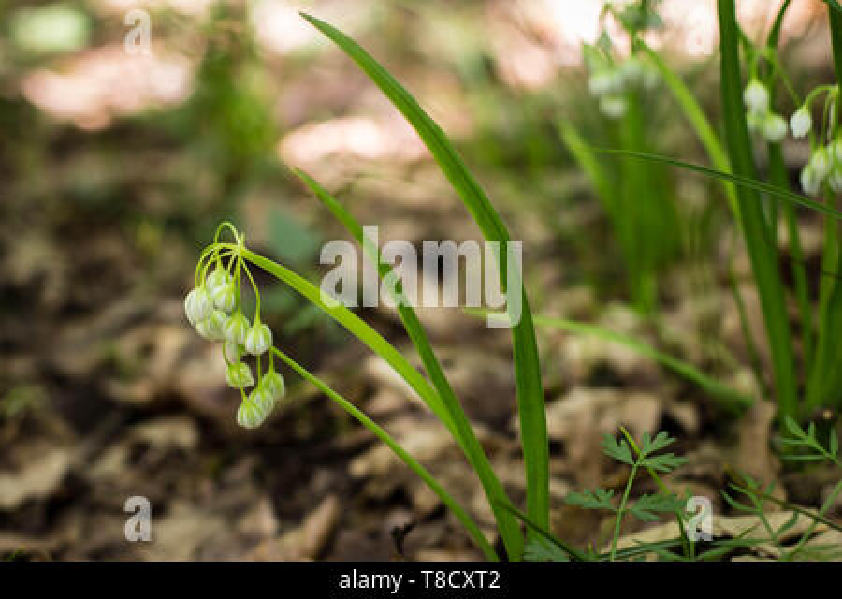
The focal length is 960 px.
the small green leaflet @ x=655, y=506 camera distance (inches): 11.5
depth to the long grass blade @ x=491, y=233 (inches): 11.8
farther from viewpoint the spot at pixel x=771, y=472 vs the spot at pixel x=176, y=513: spot at pixel x=176, y=513
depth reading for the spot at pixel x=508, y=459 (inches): 16.7
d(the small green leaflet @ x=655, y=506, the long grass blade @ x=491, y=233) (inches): 3.9
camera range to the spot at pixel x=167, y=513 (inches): 17.6
